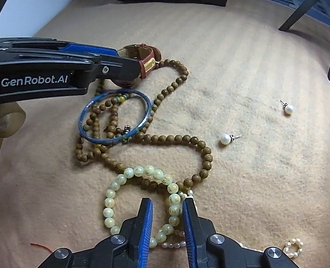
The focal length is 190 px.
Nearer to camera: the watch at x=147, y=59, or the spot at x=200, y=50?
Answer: the watch at x=147, y=59
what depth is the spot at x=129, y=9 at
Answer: roughly 0.310 m
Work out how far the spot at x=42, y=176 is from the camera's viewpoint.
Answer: roughly 0.155 m
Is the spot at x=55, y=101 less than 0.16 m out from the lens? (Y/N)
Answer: N
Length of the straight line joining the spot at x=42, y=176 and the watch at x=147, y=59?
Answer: roughly 0.157 m
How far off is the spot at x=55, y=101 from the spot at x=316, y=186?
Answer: roughly 0.291 m
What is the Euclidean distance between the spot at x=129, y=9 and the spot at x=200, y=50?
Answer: roughly 0.212 m
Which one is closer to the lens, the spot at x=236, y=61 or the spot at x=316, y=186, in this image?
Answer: the spot at x=316, y=186
